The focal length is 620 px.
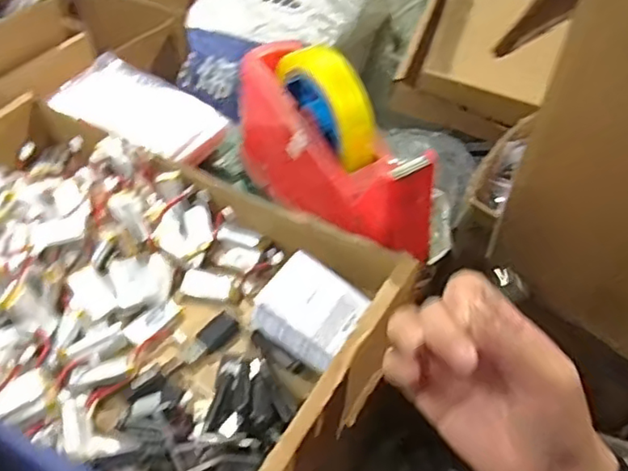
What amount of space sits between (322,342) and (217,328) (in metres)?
0.08

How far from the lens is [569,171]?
0.51m

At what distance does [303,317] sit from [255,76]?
0.657 ft

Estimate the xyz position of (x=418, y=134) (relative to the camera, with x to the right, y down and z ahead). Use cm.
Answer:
(20.6, -20.0, 121.9)

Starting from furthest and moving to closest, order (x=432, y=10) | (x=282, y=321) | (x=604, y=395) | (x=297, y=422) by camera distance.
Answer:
(x=432, y=10) > (x=604, y=395) > (x=282, y=321) > (x=297, y=422)

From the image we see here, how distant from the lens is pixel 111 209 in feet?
1.49

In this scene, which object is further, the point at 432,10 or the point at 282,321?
the point at 432,10

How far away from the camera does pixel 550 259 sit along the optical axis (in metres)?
0.57

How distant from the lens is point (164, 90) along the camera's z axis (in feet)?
1.87

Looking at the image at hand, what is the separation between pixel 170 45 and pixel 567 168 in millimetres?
1000

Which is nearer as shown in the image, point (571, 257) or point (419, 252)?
point (419, 252)

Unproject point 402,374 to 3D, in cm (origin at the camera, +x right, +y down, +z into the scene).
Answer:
(4.5, 7.0, 31.2)

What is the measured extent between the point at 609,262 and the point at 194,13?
998 millimetres

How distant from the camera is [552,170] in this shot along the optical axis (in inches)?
20.48

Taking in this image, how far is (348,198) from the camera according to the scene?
0.45 m

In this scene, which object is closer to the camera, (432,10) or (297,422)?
(297,422)

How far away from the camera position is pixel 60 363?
405 millimetres

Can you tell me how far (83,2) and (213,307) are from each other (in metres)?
1.26

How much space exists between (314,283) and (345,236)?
40 mm

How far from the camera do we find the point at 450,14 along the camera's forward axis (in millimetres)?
1039

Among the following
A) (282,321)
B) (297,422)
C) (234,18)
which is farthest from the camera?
(234,18)

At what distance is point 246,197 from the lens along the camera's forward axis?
1.557 feet

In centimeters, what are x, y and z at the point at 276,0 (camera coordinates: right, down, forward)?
(-7.4, -46.0, 120.5)
